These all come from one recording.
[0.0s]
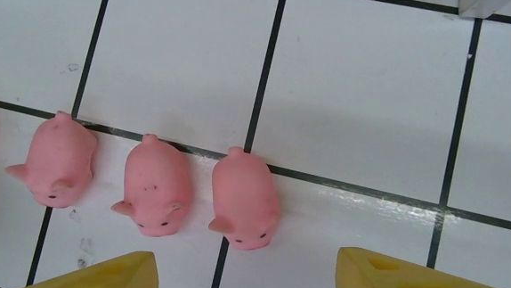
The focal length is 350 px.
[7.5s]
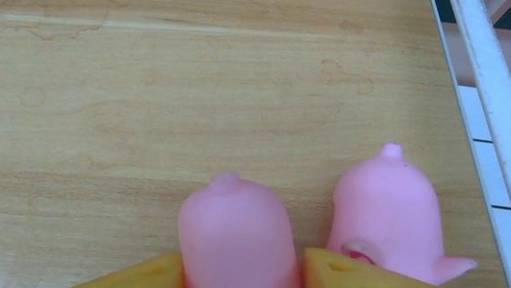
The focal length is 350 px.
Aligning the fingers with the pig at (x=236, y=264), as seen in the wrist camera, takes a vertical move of 1 centimetre up.
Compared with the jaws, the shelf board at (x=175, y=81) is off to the left.
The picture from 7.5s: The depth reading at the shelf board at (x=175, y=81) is 14 centimetres.
